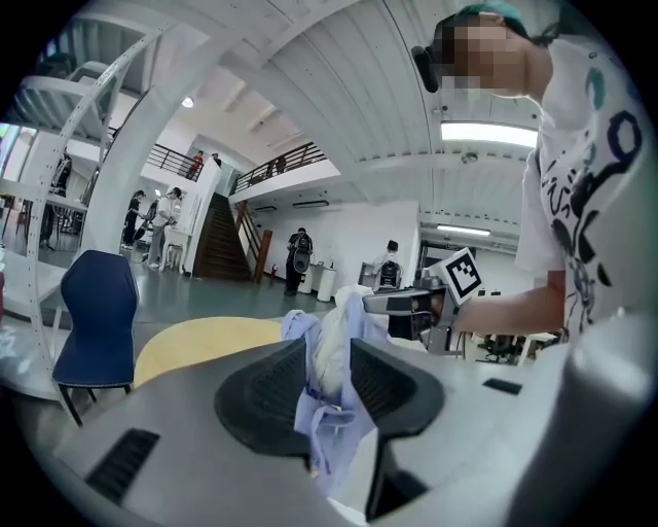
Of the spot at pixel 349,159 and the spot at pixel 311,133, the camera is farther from the spot at pixel 349,159.
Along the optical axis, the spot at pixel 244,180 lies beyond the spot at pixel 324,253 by 151 cm.
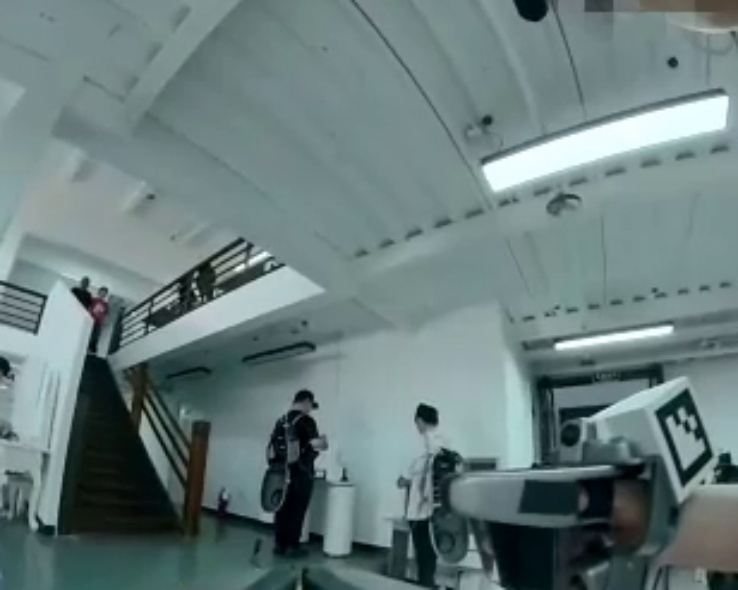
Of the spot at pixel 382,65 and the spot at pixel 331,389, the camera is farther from the spot at pixel 331,389.
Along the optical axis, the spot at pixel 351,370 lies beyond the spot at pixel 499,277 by 79 cm.
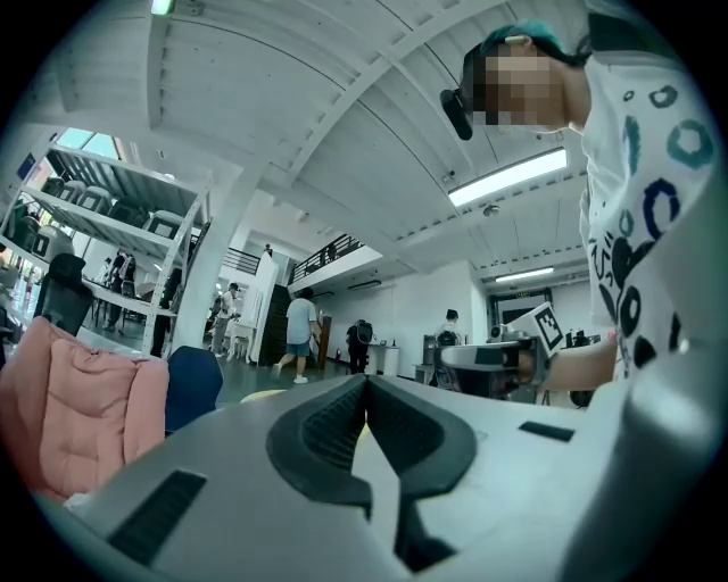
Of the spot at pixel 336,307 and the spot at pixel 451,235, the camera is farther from the spot at pixel 336,307.
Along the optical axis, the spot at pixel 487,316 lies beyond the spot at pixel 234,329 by 136 cm.
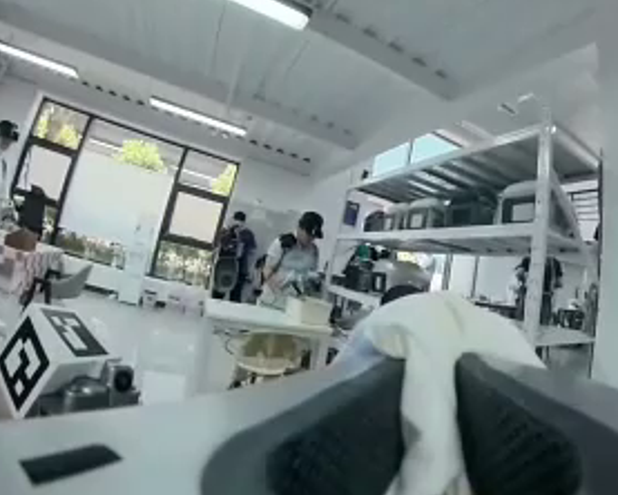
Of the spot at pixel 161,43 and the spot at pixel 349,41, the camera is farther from the spot at pixel 161,43.
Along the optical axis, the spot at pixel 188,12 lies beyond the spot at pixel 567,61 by 111 cm.
